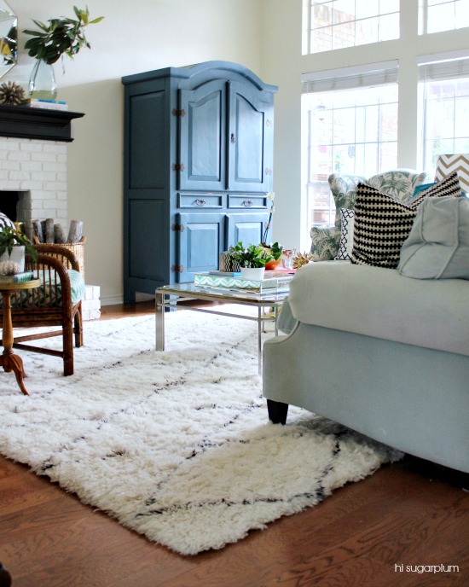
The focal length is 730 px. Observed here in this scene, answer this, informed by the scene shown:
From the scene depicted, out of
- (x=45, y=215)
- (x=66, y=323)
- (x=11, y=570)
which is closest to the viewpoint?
(x=11, y=570)

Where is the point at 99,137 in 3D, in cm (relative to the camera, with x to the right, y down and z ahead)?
(-108, -124, 584)

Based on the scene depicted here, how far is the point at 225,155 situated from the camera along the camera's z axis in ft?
19.6

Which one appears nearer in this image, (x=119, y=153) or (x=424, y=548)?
(x=424, y=548)

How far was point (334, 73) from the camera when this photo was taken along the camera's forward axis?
6.50 m

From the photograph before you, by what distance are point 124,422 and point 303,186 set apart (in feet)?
14.8

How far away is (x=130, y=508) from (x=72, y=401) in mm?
1121

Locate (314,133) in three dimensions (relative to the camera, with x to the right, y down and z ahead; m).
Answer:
(0.75, -1.50, 6.83)

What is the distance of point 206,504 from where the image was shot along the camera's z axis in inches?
80.5

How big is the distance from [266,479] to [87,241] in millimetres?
3930

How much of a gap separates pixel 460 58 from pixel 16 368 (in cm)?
428

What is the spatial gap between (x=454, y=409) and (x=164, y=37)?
4989mm

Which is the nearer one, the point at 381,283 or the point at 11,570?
the point at 11,570

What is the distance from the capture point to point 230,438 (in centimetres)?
261

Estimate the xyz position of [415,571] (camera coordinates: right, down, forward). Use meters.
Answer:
(0.43, 0.66, 1.73)

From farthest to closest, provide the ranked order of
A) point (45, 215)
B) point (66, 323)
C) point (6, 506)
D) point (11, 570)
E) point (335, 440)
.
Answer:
point (45, 215)
point (66, 323)
point (335, 440)
point (6, 506)
point (11, 570)

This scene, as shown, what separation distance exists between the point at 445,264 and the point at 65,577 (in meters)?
1.37

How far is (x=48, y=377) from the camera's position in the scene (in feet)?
11.5

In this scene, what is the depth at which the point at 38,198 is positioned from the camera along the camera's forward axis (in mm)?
5348

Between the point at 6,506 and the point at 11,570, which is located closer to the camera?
the point at 11,570

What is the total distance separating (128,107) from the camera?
5.95 meters

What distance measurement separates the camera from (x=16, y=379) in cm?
324

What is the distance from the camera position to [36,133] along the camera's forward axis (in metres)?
5.20
